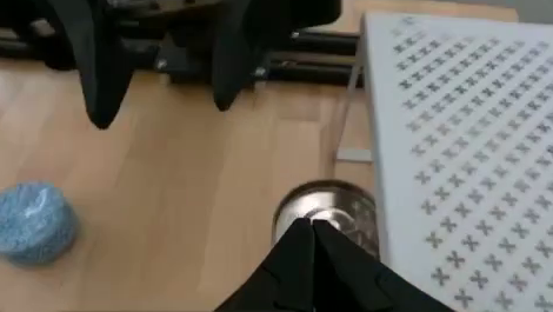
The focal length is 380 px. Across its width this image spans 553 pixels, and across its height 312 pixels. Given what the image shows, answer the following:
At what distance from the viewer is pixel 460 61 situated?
229 mm

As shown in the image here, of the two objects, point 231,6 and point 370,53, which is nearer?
point 231,6

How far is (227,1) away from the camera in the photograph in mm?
182

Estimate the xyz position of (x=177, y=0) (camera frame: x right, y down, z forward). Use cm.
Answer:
(-5.4, -8.4, 21.0)

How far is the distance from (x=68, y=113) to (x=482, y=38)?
0.38 meters

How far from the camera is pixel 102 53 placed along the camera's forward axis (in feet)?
0.62

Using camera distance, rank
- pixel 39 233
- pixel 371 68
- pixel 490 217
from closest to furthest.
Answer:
pixel 490 217
pixel 371 68
pixel 39 233

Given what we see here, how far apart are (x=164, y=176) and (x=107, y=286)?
107 mm

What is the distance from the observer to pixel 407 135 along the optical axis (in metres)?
0.19

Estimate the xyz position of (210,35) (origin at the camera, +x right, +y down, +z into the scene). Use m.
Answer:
(-0.041, -0.073, 0.237)

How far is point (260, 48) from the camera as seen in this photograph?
18.7cm

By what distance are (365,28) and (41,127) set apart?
0.33 metres

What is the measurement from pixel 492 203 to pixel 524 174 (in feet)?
0.09

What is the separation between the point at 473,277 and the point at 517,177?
0.06m

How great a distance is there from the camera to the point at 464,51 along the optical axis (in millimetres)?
235

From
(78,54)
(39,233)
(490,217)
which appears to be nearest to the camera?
(490,217)

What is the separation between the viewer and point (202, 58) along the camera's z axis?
0.42 metres

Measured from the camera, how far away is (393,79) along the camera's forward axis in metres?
0.22

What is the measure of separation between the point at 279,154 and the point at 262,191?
0.04 meters

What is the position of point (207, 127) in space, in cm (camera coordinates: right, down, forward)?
(-7.0, -2.9, 39.1)

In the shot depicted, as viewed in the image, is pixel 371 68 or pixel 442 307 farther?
pixel 371 68

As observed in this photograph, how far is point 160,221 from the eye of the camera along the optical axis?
325 millimetres

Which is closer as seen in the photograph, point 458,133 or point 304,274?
point 304,274
